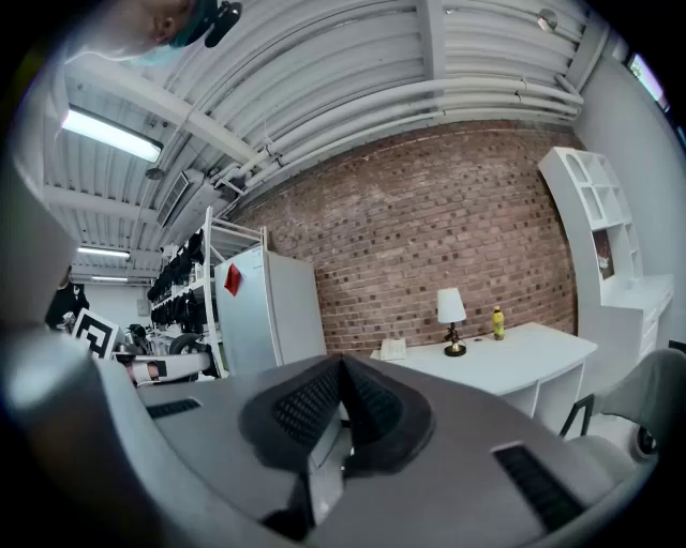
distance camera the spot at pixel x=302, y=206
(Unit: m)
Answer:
1.453 m
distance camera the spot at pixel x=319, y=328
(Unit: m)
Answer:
1.196 m
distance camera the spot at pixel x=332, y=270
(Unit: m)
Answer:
1.300 m
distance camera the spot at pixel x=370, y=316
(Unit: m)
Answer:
1.172 m
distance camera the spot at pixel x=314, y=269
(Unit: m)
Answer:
1.359 m
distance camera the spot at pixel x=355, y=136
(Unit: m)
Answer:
1.129 m
